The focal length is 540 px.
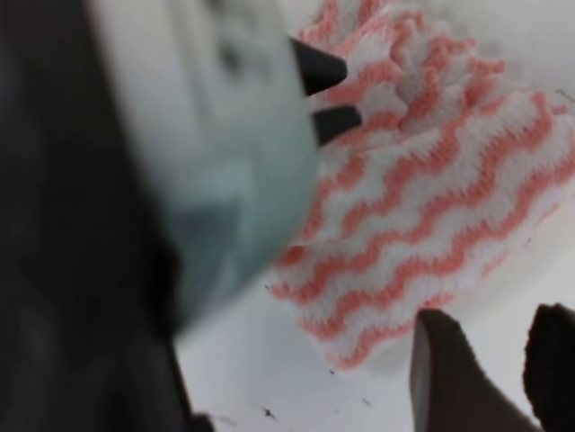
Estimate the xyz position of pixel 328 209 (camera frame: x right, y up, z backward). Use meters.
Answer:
(0.017, 0.008, -0.180)

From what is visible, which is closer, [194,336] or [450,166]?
[450,166]

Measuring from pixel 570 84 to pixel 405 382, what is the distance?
11.6 centimetres

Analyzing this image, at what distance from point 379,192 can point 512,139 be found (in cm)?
4.1

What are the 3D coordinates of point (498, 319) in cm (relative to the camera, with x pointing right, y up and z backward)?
(7.6, -3.0, -19.0)

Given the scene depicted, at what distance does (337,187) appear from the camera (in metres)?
0.177

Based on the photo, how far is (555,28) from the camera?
0.180 meters

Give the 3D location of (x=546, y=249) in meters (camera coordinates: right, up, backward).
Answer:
(0.090, -0.006, -0.184)

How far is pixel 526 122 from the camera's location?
0.521 ft

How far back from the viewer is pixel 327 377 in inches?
8.24

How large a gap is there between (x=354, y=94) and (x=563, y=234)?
8.3 cm

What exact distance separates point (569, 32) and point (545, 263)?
2.98 inches

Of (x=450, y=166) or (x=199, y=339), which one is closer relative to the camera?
(x=450, y=166)

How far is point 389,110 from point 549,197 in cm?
5.6

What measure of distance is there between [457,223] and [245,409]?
0.383 feet

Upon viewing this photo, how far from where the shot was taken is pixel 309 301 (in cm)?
18.6

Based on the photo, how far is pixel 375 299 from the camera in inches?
7.07

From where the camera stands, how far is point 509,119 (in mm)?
161

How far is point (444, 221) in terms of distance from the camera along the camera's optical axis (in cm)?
15.6

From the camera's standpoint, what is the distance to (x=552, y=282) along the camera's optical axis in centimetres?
18.4
